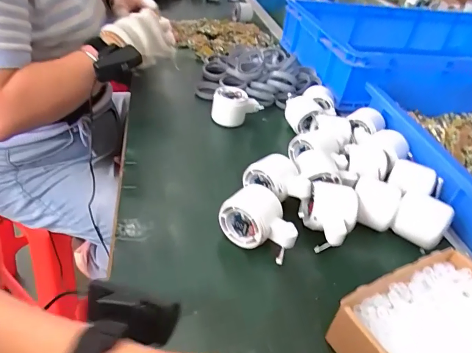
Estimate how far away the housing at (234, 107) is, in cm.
64.8
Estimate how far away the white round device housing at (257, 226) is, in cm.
41.3
